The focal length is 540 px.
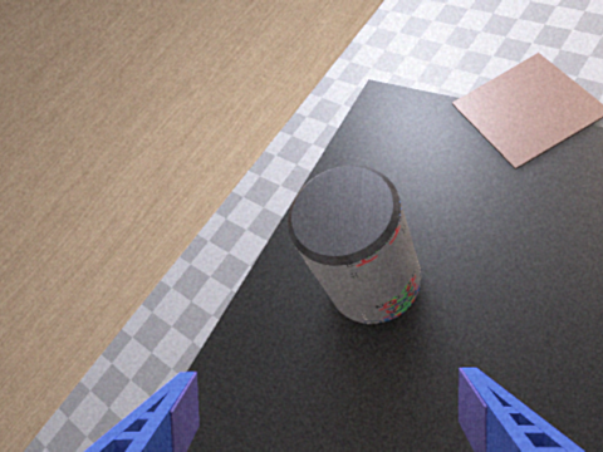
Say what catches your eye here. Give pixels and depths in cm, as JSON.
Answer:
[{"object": "tile", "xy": [529, 109], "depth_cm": 46.3}, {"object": "can", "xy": [357, 242], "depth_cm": 32.5}]

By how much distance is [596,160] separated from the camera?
423mm

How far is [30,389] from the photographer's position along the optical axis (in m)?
1.292

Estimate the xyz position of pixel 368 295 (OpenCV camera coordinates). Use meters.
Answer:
(0.046, 0.047, 0.365)

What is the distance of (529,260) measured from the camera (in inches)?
15.72

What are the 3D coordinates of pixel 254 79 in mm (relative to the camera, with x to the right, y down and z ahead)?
(-137, -430, 1603)

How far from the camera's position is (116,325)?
130.9 centimetres

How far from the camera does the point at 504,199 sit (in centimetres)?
43.1

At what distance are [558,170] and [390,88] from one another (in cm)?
18.1

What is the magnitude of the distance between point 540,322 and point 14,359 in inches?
52.36

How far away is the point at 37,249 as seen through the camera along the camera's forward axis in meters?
1.523

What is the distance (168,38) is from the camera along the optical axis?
6.037ft

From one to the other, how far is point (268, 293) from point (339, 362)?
0.289ft

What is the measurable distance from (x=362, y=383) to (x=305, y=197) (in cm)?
14.4

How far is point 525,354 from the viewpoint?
0.367 metres
